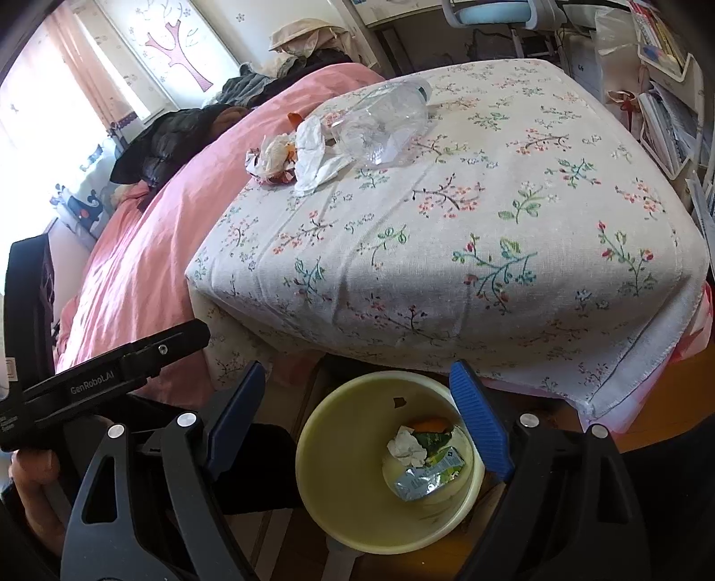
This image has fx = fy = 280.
camera-to-crumpled tissue at 407,447 distance	41.8cm.
pixel 303,56 or the green-white wrapper at 427,476 farther away	Pixel 303,56.
camera-to-pixel 355,454 distance	38.0cm.
pixel 207,139 depth from viewpoint	82.8cm.
